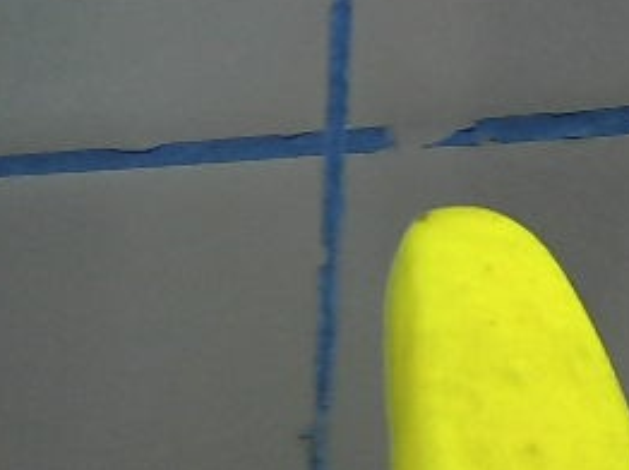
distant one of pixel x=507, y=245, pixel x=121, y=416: pixel x=121, y=416
